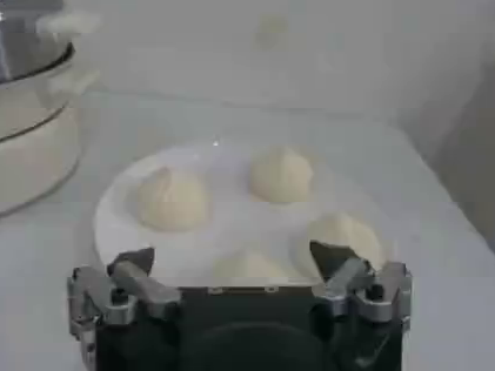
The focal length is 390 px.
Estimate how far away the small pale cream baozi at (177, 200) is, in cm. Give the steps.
Actual size ≈ 8.1 cm
Edge pixels: (135, 200), (207, 200)
Apparent size = 207 − 135 = 72 px
Depth = focal length × actual size / apparent size = 390 × 8.1 / 72 = 43.9 cm
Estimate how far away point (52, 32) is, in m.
0.380
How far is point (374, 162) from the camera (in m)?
0.580
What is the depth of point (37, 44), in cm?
38.2
